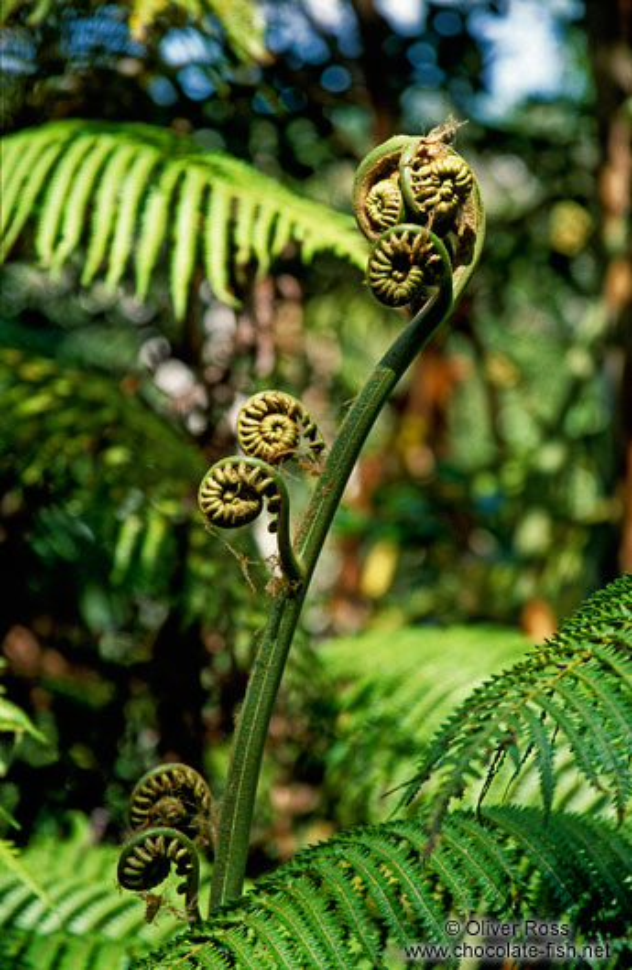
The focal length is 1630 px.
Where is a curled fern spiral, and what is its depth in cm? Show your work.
Pixel: (418, 216)
Edges: (414, 310), (420, 138)
Apparent size = √((420 - 414)² + (310 - 138)²) = 172 px
True size ≈ 8.5 cm
Distance = focal length × true size / apparent size = 1630 × 8.5 / 172 = 80.6 cm
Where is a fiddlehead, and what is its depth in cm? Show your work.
Pixel: (429, 306)
Edges: (209, 905), (451, 125)
Apparent size = √((451 - 209)² + (905 - 125)²) = 817 px
True size ≈ 40.2 cm
Distance = focal length × true size / apparent size = 1630 × 40.2 / 817 = 80.2 cm
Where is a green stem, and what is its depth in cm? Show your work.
Pixel: (292, 604)
Edges: (209, 912), (435, 237)
Apparent size = √((435 - 209)² + (912 - 237)²) = 712 px
True size ≈ 35.0 cm
Distance = focal length × true size / apparent size = 1630 × 35.0 / 712 = 80.1 cm
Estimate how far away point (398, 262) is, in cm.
80.2
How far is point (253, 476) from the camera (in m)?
0.787
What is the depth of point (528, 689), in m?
0.775
